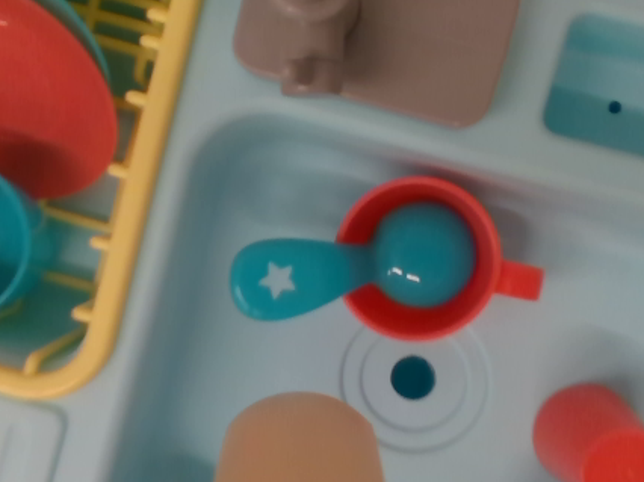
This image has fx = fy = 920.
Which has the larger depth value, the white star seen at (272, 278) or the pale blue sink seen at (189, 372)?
pale blue sink

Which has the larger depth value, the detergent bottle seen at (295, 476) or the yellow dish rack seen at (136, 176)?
yellow dish rack

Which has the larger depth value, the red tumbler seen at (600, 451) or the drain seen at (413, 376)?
drain

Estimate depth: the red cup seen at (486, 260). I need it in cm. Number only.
33.2

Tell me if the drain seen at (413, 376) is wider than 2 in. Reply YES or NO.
NO

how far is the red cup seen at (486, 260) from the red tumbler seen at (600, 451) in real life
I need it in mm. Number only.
75

